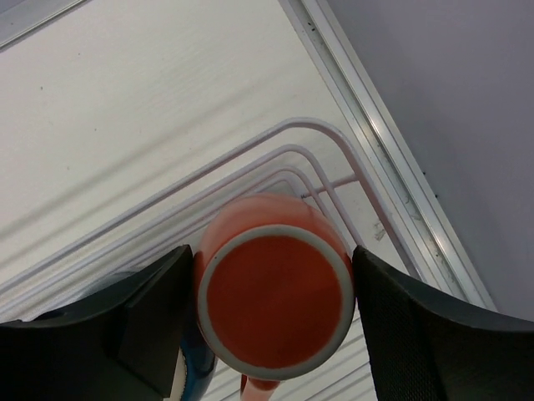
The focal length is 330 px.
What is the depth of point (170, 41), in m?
0.236
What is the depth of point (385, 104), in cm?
25.1
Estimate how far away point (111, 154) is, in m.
0.234
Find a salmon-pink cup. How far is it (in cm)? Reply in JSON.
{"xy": [275, 290], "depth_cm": 11.9}
